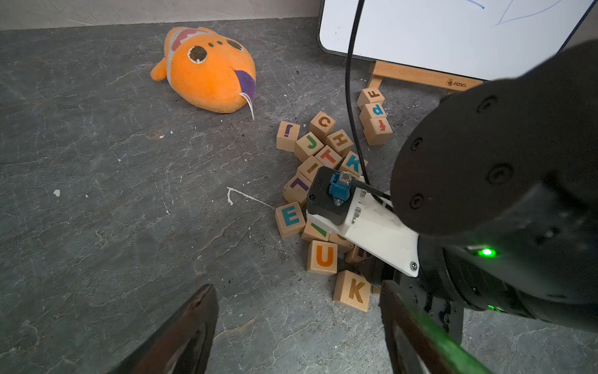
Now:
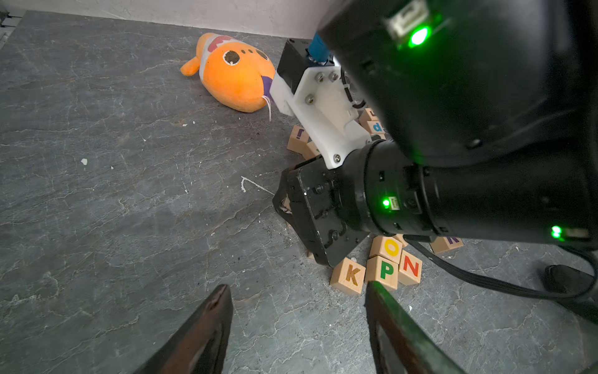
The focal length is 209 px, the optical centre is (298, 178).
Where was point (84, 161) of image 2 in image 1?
[57, 192]
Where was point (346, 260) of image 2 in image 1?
[348, 273]
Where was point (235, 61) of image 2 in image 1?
[203, 57]
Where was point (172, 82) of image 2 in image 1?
[145, 89]
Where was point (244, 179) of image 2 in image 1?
[230, 190]
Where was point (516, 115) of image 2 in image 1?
moved
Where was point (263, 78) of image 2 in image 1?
[236, 72]
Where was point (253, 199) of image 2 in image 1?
[241, 211]
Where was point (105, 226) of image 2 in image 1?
[83, 262]
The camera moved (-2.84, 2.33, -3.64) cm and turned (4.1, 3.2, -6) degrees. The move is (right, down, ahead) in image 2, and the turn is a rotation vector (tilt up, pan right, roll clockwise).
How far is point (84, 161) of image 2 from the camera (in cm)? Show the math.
In image 1: (57, 192)
Lens distortion: small
With the camera's turn undone = (57, 192) rotated by (-4.1, -3.2, 6) degrees = (26, 181)
Shift in x = 26 - 84 = -58 px
Pixels from centre = 26 - 298 = -272 px
Depth = (focal length * move right - pixels from centre * move ahead) / shift = (209 * (-2.84) - (-272) * (-3.64)) / (-58) = (-593.56 - 990.08) / (-58) = -1583.64 / (-58) = 27.3 cm
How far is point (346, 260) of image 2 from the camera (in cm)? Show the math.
In image 1: (348, 273)
Lens distortion: small, but non-square pixels can throw off triangulation
Depth ~ 25.8 cm
